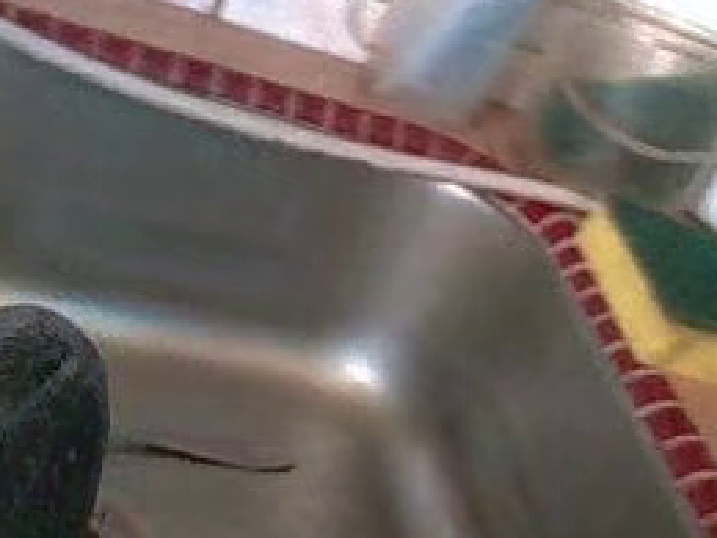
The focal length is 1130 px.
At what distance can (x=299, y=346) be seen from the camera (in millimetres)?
598

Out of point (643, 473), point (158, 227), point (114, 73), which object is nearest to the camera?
point (643, 473)

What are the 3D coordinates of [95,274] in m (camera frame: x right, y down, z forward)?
(-0.132, 0.003, 0.560)

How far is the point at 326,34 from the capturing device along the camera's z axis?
1.975ft

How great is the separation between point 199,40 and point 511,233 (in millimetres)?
183

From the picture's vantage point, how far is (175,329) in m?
0.58

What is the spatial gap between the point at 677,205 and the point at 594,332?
0.365 ft

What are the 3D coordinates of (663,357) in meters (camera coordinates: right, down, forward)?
(0.125, 0.036, 0.454)

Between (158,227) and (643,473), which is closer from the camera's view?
(643,473)

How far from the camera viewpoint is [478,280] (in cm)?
55.9

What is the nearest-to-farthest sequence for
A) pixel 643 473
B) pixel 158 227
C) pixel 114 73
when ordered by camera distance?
pixel 643 473 → pixel 114 73 → pixel 158 227

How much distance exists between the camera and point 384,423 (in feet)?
1.94

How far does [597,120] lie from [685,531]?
0.21 metres

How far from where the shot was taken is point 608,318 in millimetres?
482

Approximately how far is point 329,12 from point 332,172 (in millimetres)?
104

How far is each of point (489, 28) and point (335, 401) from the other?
0.690ft

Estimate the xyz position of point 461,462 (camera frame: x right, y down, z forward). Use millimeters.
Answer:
(51, 96, 550)

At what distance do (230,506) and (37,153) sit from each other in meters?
0.19

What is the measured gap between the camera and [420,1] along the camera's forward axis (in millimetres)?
549

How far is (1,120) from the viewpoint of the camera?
503 millimetres

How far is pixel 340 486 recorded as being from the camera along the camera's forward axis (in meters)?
0.56

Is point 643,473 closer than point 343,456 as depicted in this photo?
Yes
